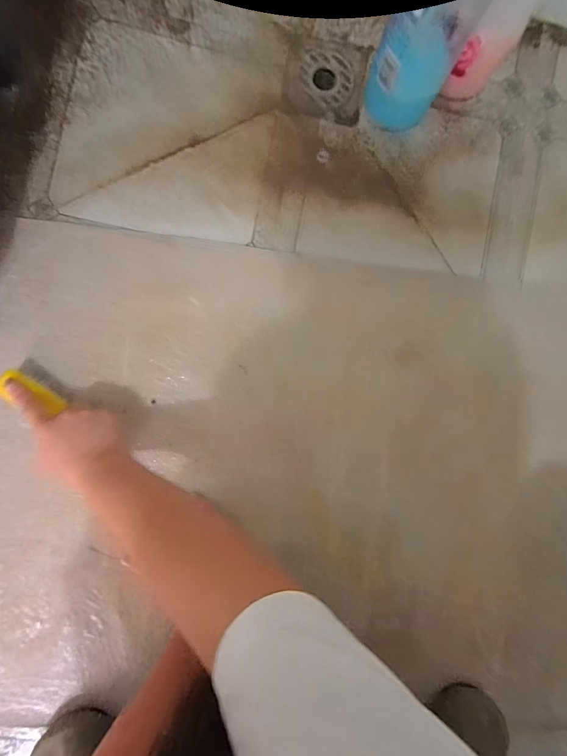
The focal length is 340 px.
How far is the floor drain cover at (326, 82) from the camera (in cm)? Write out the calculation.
Endpoints: (284, 72), (364, 87)
True size ≈ 10.6 cm
Size in pixels = √((364 − 284)² + (87 − 72)²) = 81 px
Distance = focal length × true size ÷ size in pixels = 340 × 10.6 ÷ 81 = 44.5 cm
